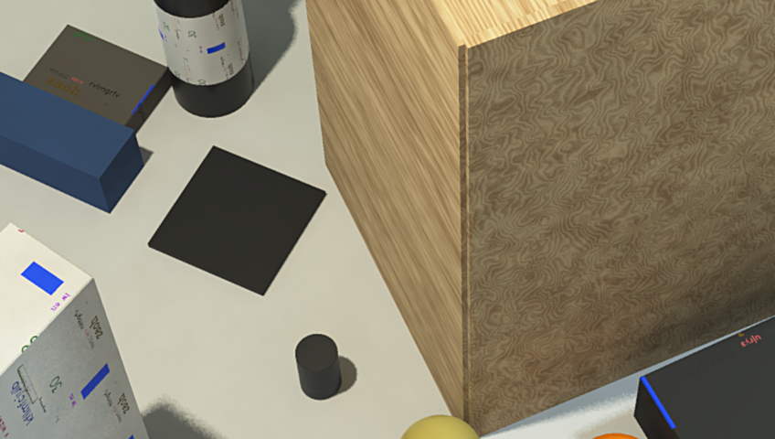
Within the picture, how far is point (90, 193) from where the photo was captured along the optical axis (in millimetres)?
1282

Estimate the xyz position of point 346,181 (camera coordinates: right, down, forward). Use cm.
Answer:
(-2.8, -2.6, 125.0)

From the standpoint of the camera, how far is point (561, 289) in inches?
42.11

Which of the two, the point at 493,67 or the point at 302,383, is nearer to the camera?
the point at 493,67

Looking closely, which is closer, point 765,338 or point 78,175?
point 765,338

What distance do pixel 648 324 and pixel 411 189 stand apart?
0.199 meters

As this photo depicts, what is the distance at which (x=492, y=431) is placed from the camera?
3.900 ft

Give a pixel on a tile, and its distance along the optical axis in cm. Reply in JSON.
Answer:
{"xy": [237, 219], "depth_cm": 128.0}

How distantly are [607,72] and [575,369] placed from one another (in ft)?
1.021

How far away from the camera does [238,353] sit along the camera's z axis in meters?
1.229

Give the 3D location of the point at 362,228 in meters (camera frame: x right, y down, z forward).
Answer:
(-0.017, 0.006, 1.259)

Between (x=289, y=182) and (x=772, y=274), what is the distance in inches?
13.52

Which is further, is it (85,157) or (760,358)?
(85,157)

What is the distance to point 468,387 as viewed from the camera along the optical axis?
3.703ft

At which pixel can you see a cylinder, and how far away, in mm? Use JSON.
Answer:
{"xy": [318, 367], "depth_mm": 1174}

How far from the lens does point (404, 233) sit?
1.125m

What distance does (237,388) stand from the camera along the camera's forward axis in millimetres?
1215

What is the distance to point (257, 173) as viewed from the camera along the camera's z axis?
1300mm

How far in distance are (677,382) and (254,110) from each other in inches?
15.11
